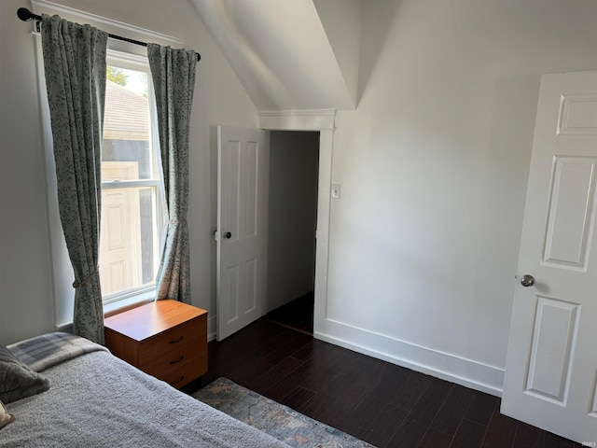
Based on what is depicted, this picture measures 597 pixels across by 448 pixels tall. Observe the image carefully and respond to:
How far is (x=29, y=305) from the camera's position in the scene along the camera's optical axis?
2285 mm

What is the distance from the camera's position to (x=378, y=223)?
328 cm

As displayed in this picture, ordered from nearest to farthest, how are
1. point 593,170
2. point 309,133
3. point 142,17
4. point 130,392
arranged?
point 130,392 → point 593,170 → point 142,17 → point 309,133

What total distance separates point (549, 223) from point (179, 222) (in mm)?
2395

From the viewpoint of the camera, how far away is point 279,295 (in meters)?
4.39

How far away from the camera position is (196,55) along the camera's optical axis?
2965 millimetres

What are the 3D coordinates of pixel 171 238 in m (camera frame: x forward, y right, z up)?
(2.97, -0.92, -0.10)

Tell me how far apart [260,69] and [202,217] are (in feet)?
4.17

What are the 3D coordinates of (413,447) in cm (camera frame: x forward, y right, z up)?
(236, 66, -128)

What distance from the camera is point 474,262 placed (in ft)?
9.43

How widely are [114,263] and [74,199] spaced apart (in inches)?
26.9

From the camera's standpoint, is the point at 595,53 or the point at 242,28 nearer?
the point at 595,53

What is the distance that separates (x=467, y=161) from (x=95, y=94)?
238 centimetres

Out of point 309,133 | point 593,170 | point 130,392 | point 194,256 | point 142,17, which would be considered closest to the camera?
point 130,392

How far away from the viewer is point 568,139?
90.5 inches

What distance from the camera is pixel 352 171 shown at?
11.0ft

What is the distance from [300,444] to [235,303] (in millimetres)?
1590

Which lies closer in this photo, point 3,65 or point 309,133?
point 3,65

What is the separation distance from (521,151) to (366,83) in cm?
123

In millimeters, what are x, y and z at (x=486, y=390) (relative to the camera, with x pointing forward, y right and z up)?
(2904, 1323, -1172)

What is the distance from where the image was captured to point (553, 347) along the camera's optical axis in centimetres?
247

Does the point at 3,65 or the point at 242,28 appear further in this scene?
the point at 242,28

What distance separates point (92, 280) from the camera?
242 cm
